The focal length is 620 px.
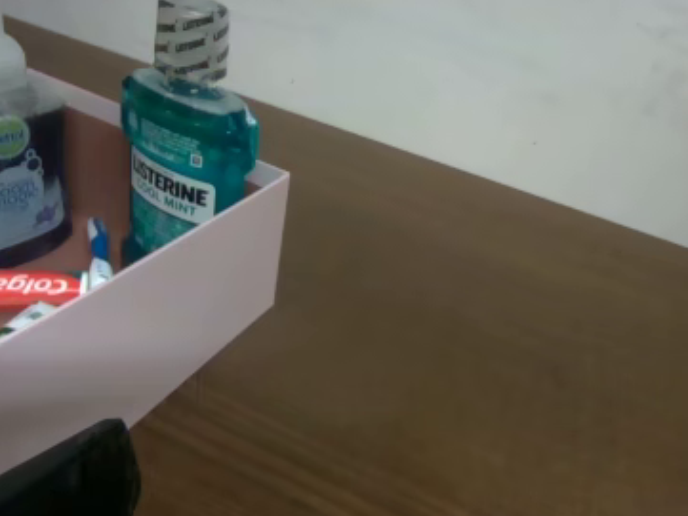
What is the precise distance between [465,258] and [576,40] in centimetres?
23.5

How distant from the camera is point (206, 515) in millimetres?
277

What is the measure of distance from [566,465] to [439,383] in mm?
83

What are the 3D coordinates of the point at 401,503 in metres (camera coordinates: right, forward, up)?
(0.027, 0.292, -0.114)

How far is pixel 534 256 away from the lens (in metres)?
0.51

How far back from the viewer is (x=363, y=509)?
11.29 inches

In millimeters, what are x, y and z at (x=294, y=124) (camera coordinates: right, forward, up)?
(-50, 655, 140)

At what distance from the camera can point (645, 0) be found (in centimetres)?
49.5

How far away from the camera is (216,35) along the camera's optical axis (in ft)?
0.96

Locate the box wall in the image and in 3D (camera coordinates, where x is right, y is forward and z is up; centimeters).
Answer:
(117, 343), at (-9.1, 27.1, -3.5)

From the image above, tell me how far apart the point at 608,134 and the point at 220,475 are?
0.46m

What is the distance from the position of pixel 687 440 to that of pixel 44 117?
0.41 metres

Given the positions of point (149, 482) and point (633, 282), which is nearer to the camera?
point (149, 482)

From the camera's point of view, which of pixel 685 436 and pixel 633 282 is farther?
pixel 633 282

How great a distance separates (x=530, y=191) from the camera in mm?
616

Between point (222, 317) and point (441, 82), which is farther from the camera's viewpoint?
point (441, 82)

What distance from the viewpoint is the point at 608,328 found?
433 millimetres

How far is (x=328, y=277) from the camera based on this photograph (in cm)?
43.7
